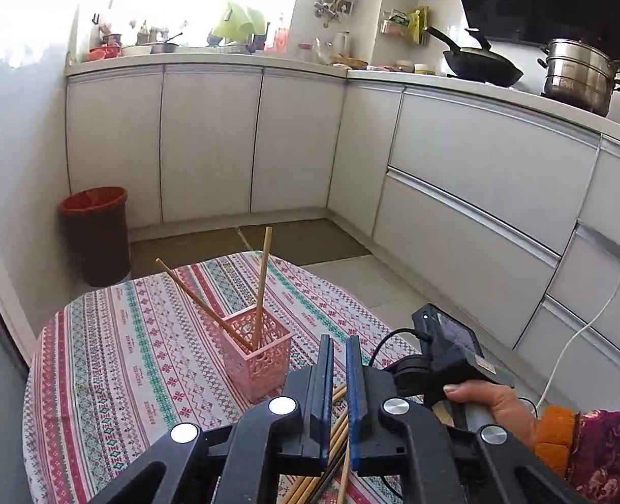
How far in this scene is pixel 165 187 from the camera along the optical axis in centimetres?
116.1

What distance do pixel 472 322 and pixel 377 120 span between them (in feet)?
2.733

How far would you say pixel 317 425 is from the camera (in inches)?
2.91

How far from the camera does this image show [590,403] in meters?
0.495

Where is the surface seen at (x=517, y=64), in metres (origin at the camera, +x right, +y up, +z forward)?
(0.876, 0.849, 0.969)

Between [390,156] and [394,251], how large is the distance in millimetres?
364

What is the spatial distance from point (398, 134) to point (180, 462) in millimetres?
1165

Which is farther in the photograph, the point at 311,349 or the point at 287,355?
the point at 311,349

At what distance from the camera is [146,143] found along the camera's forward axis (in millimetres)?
1038

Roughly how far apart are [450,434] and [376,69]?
1628 millimetres

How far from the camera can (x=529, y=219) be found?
66.5 cm

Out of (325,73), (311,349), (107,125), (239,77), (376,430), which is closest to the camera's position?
(376,430)

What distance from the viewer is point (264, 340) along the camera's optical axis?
16.96 inches

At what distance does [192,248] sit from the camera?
1226 mm

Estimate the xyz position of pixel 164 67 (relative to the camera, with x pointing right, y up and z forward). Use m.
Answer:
(-0.549, 0.677, 0.922)

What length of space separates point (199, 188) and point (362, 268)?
0.747 meters

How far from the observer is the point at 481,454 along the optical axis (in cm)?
5.6

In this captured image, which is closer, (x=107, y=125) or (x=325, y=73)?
(x=107, y=125)

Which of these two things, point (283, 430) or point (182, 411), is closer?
point (283, 430)

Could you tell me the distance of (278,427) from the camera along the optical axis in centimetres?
7.2

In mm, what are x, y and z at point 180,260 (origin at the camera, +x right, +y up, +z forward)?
(-504, -26, 1144)

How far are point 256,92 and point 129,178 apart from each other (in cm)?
60.3

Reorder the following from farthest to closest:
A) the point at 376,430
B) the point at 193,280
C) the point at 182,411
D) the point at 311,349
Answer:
the point at 193,280 > the point at 311,349 > the point at 182,411 > the point at 376,430
